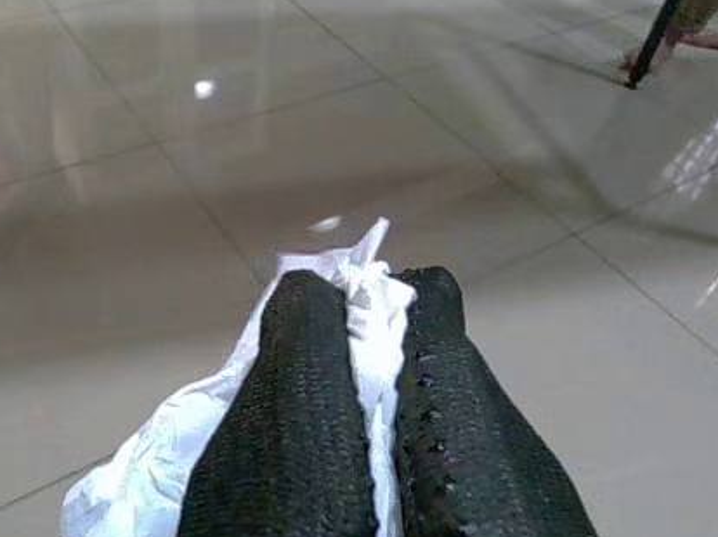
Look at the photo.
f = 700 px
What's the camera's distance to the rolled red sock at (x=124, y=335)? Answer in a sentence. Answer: No rolled red sock in view, so I can't say.
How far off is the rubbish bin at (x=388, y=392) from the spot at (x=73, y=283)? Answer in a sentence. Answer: I'd need a view that shows the rubbish bin, and this one doesn't.
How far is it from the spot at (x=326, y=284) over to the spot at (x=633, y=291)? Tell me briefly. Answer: Around 1.170 m.
